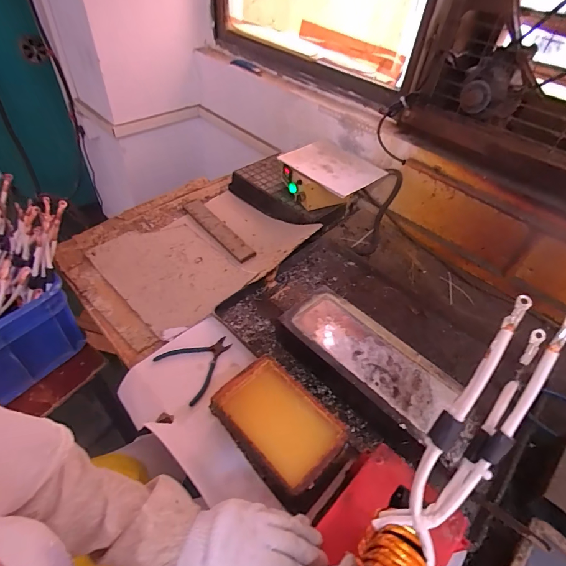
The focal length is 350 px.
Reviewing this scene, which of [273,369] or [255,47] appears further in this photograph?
[255,47]

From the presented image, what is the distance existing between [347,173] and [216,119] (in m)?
0.75

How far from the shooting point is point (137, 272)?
87.8cm

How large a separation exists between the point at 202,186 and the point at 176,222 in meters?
0.19

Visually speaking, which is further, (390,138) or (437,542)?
(390,138)

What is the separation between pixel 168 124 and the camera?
149.5 cm

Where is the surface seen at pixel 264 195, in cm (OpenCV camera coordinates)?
(-5.5, -26.1, 104.7)

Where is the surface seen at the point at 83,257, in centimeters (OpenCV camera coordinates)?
(-50.6, -6.5, 89.0)

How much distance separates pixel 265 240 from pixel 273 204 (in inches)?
5.29

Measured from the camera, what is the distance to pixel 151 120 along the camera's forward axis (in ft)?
4.75

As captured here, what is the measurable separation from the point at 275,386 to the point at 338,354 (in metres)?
0.13

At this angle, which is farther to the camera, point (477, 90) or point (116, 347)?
point (477, 90)

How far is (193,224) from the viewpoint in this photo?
1011 millimetres

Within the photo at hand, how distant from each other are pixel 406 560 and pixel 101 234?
3.154 feet

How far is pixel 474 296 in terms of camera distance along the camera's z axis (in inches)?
34.90

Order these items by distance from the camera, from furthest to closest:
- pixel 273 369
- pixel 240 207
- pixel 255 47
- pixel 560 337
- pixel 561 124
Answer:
pixel 255 47, pixel 240 207, pixel 561 124, pixel 273 369, pixel 560 337

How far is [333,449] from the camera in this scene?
0.53 metres

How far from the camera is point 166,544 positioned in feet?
1.19

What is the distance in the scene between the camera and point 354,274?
89.3 centimetres

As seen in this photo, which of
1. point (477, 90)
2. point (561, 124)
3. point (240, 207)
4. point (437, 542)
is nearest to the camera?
point (437, 542)

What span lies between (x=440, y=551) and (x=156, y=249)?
0.84m

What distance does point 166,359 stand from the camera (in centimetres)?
68.9

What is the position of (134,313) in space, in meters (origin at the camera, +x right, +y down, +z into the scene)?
(-0.339, 0.069, 0.799)
